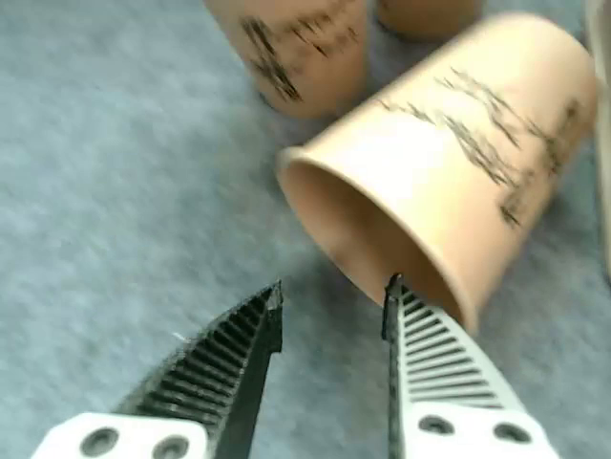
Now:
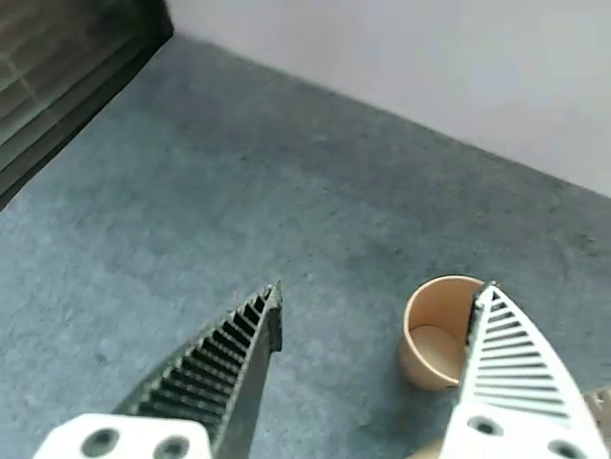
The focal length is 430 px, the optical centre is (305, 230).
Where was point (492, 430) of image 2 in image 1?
on the gripper
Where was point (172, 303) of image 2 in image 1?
[43, 83]
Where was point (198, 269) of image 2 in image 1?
[70, 35]
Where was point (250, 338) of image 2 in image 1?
on the gripper
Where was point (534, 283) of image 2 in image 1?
out of view
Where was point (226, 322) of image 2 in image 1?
on the gripper
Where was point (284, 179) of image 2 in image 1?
out of view
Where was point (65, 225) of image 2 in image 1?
out of view
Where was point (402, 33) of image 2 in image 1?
out of view
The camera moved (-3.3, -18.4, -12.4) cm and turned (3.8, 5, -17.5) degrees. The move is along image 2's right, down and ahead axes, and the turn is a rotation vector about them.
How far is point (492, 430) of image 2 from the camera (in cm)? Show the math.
In image 1: it moves with the camera, so can't triangulate
Depth ~ 7.5 cm
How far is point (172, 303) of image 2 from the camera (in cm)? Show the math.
In image 1: (43, 83)
Lens distortion: small
Corrected for the turn = (43, 83) rotated by (-3.8, -5, 17.5) degrees = (52, 28)
Parallax in y = 28 - 303 = -275 px
Pixels from centre = 28 - 230 = -202 px
Depth = (focal length * move down - pixels from centre * move ahead) / parallax = (430 * (-18.4) - (-202) * (-12.4)) / (-275) = (-7912 - 2504.8) / (-275) = -10416.8 / (-275) = 37.9 cm
